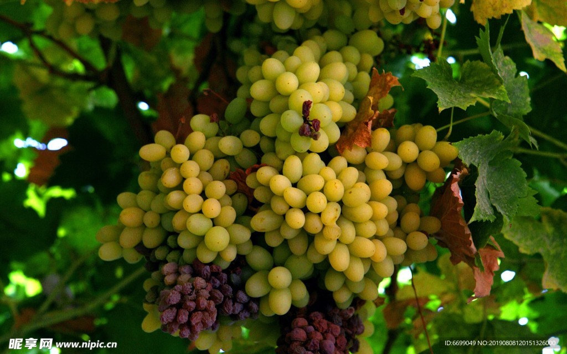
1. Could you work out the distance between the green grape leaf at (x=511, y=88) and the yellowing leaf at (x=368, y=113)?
4.6 inches.
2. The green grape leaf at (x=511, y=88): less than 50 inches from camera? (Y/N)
Y.
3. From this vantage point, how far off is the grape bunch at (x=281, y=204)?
20.8 inches.
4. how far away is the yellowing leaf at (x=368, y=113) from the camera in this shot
21.4 inches.
